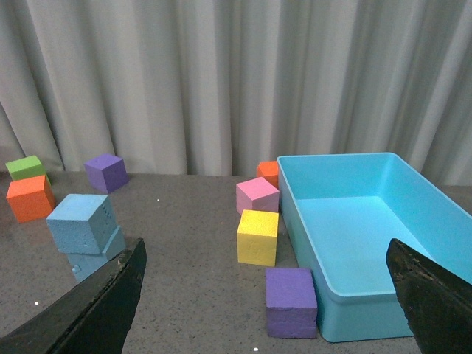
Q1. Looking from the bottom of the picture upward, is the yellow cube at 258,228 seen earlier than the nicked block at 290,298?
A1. no

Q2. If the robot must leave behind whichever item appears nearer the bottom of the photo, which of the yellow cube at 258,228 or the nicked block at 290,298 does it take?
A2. the yellow cube

